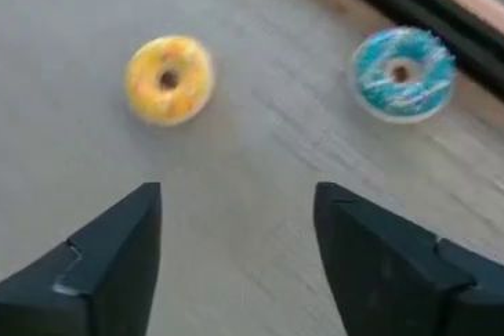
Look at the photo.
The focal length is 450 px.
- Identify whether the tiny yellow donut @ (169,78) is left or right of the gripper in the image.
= left
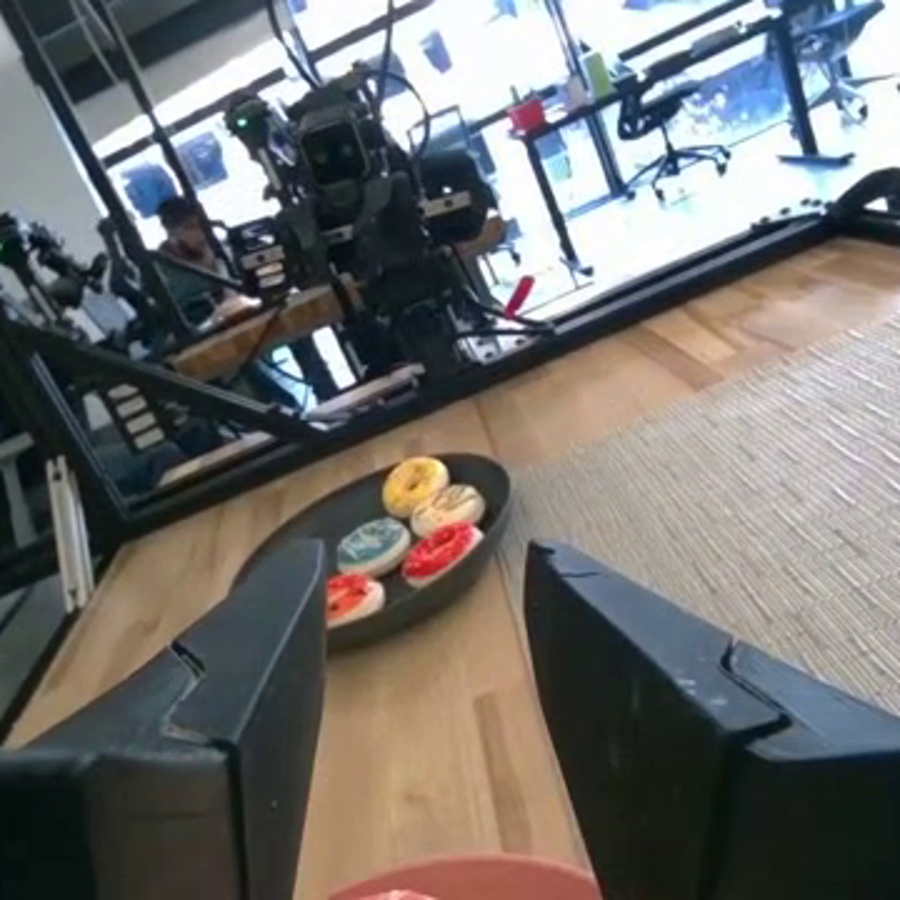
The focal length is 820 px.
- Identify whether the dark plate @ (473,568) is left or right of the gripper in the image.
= right
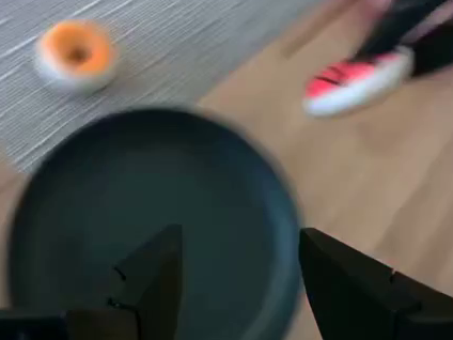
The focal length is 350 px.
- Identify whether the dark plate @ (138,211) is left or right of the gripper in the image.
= left
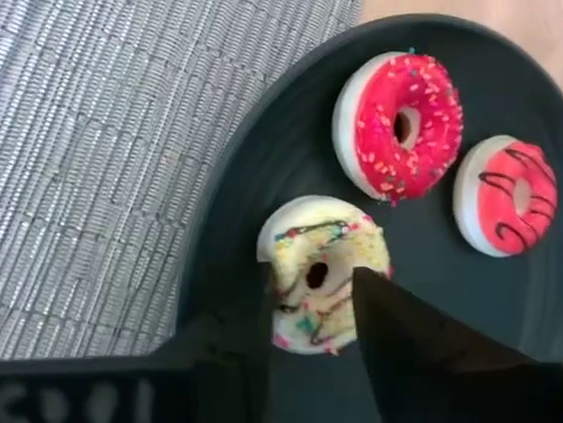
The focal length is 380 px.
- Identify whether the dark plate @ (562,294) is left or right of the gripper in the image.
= right
